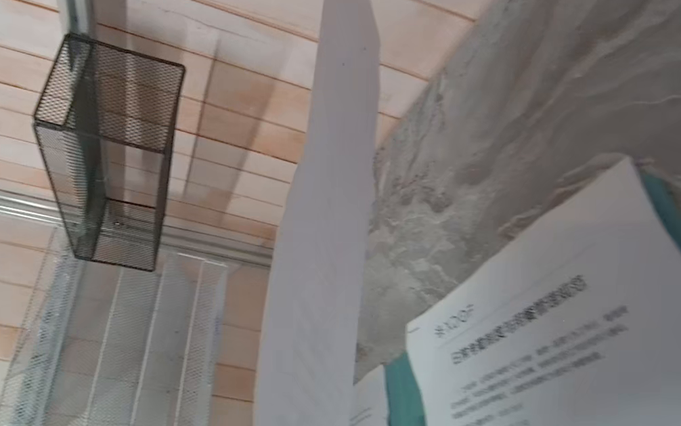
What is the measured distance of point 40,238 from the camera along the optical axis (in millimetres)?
769

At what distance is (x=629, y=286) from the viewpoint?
0.852ft

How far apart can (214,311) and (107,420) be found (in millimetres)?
228

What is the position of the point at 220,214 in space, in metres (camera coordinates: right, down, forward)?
(-0.230, 0.003, 0.826)

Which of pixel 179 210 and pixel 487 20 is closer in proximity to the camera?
pixel 487 20

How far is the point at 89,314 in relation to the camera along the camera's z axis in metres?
0.72

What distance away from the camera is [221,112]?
0.61 metres

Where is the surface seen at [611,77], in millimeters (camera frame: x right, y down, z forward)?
(148, -70, 307)

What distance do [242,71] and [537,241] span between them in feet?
1.25

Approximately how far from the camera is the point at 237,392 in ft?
2.64

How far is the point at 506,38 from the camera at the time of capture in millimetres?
408

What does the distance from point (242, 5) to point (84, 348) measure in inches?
22.76

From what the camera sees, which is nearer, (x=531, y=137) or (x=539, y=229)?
(x=539, y=229)

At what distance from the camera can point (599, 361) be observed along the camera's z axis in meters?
0.26

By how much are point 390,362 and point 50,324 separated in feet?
1.87

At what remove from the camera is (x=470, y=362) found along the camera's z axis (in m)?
0.35

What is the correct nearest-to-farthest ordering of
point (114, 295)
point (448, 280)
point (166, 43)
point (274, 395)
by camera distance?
point (274, 395) → point (448, 280) → point (166, 43) → point (114, 295)

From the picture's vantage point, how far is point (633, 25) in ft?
0.99

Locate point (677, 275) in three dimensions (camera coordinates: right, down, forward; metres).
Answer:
(0.146, 0.028, 0.242)

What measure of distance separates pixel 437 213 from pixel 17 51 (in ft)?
1.75

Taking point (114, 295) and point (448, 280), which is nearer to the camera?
point (448, 280)

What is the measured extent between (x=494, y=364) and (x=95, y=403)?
0.55 m

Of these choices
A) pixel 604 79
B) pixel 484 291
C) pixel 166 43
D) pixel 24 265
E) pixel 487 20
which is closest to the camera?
pixel 604 79
